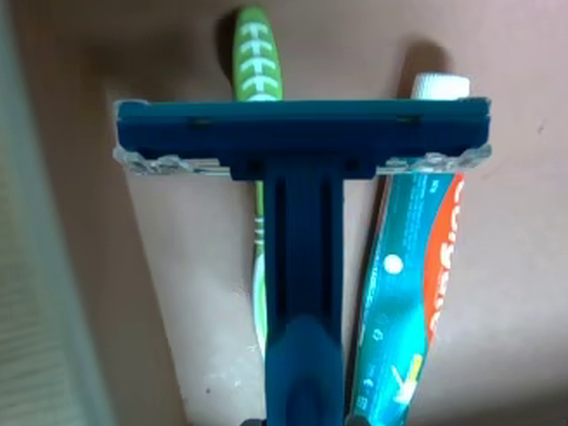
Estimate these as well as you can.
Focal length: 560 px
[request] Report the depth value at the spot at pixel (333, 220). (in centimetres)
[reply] I'd estimate 7.3 cm.
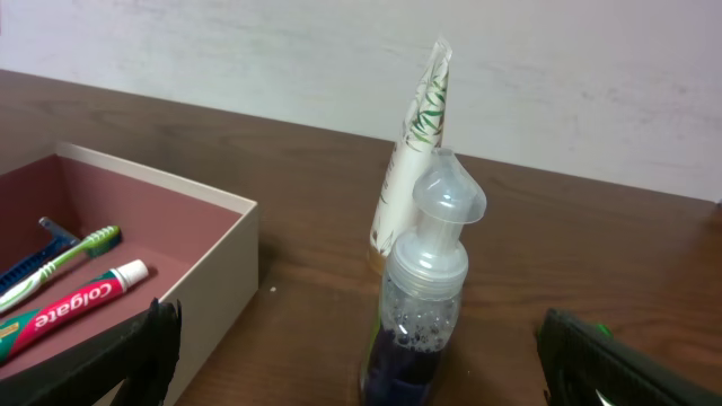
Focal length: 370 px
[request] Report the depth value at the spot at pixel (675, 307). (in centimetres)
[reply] I'd estimate 36.7 cm.
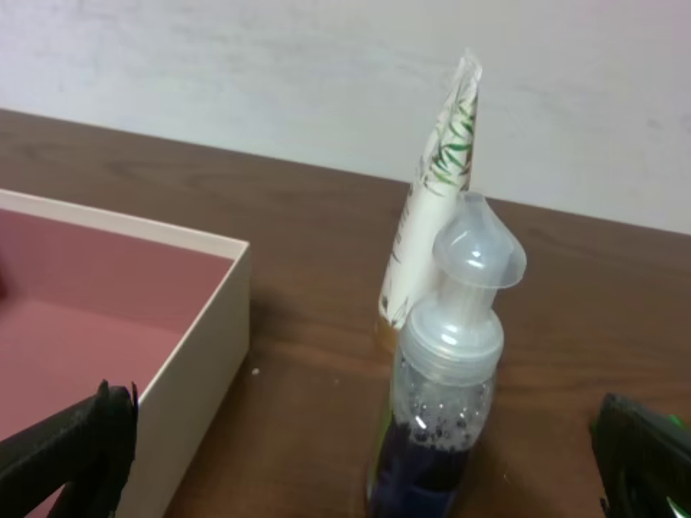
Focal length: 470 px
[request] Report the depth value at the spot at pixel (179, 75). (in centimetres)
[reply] I'd estimate 56.2 cm.
